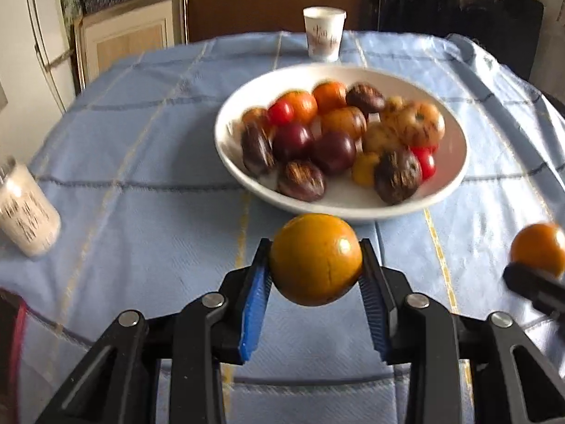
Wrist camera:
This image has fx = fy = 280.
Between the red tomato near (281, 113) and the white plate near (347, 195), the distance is 10 centimeters.
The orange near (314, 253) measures 3 centimeters across.
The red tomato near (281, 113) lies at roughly 26 centimeters from the camera.
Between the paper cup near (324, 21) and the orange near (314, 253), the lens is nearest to the orange.
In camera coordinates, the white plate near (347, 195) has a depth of 24 centimeters.
